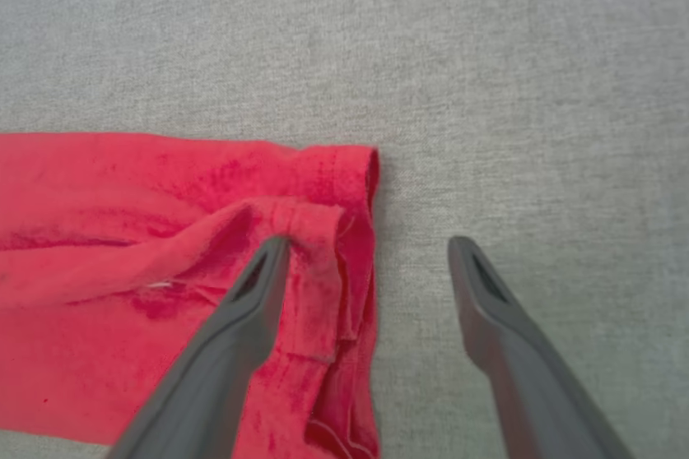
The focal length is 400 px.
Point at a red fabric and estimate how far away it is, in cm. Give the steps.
Position in the image: (15, 233)
Endpoints: (100, 442), (117, 134)
Apparent size = √((117 − 100)² + (442 − 134)²) = 308 px
Real size ≈ 13.1 cm
Distance = focal length × real size / apparent size = 400 × 13.1 / 308 = 17.0 cm
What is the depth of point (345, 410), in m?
0.13
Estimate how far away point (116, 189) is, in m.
0.17
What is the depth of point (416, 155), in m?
0.14
